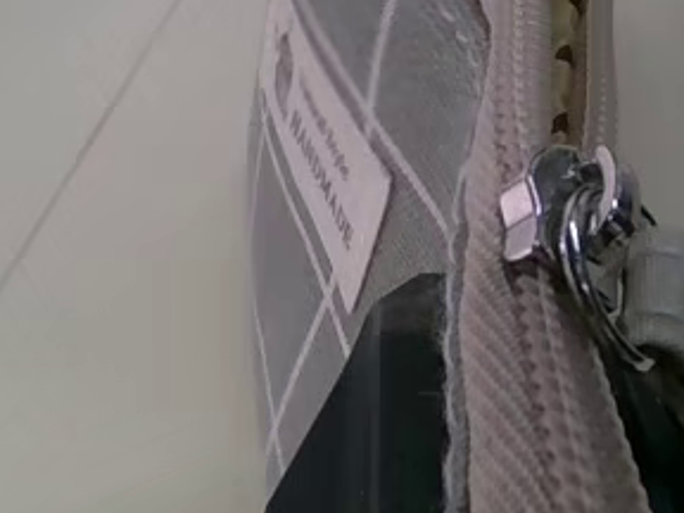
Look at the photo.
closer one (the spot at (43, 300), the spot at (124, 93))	The spot at (43, 300).
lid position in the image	Not in this picture.
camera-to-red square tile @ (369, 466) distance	Not found.
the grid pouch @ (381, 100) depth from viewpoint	12 centimetres.
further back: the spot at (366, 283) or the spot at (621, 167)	The spot at (366, 283).
